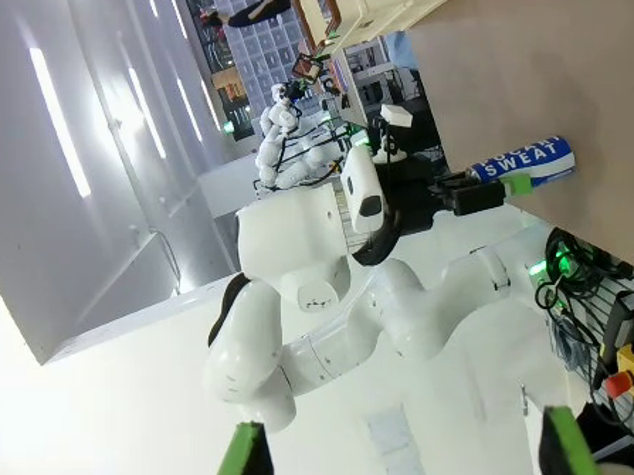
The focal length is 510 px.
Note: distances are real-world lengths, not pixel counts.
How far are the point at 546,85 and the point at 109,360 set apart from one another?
200.5cm

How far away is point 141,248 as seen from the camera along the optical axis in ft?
12.171

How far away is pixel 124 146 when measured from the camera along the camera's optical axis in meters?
3.928

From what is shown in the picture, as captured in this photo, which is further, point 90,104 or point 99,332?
point 90,104

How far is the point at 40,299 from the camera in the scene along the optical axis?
2.243m

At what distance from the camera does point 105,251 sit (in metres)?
3.145

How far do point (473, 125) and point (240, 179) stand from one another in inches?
199.05

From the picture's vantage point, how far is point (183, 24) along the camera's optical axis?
258.43 inches

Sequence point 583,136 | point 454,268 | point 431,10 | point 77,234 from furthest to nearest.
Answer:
point 77,234 → point 454,268 → point 431,10 → point 583,136

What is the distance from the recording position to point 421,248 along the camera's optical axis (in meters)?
1.942

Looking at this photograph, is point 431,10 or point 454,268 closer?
point 431,10

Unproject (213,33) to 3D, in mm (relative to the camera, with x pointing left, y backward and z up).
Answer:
(1541, -6978, 2962)

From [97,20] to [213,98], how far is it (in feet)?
10.868

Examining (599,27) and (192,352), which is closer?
(599,27)

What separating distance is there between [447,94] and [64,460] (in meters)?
2.345

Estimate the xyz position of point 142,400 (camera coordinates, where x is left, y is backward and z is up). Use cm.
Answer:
(77.7, -208.7, -70.1)

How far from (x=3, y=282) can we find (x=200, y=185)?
378.6 centimetres

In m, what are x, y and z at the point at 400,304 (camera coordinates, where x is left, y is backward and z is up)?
(-0.152, -0.920, -0.121)

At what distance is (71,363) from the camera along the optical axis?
2.027 meters

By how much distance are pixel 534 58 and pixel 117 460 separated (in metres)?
2.371

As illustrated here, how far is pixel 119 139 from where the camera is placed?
388.2cm

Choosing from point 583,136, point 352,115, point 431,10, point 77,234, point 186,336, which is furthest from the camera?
point 352,115

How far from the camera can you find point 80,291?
2653mm
